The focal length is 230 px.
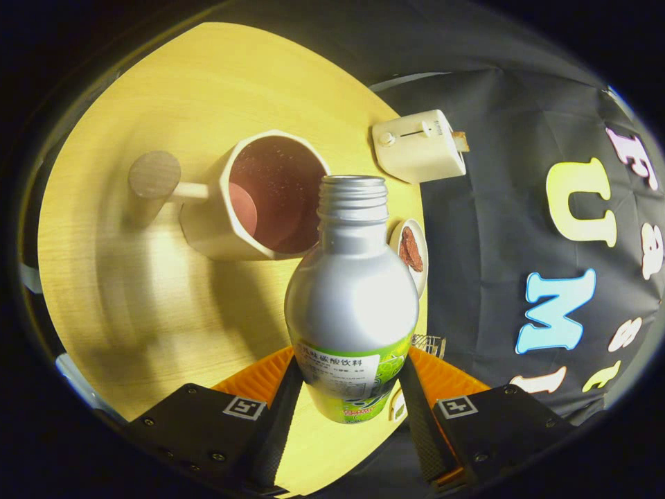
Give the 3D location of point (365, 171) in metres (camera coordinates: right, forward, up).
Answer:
(0.062, 0.423, 0.178)

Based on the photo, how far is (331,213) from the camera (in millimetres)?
81

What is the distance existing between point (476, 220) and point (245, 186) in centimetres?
67.7

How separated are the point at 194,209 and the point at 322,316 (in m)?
0.137

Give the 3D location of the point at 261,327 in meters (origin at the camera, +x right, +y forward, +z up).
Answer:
(-0.082, 0.234, -0.099)

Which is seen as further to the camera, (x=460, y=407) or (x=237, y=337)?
(x=237, y=337)

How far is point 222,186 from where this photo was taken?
112mm

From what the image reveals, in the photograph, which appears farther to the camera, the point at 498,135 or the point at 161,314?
the point at 498,135

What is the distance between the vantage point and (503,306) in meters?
0.555

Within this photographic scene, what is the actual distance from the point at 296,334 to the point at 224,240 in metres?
0.091

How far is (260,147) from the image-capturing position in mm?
150

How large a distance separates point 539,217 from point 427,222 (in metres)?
0.395

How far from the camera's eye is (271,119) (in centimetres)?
26.1

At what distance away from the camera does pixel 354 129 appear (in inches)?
15.71

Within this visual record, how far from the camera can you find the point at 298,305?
8.7 cm

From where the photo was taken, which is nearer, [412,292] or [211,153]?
[412,292]

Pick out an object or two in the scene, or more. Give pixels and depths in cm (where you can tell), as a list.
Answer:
- cup [262, 197]: 21.6 cm
- small white dish [420, 276]: 53.5 cm
- table [131, 305]
- white toaster [418, 145]: 39.4 cm
- bottle [351, 305]: 7.8 cm

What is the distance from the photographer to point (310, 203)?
18.5cm
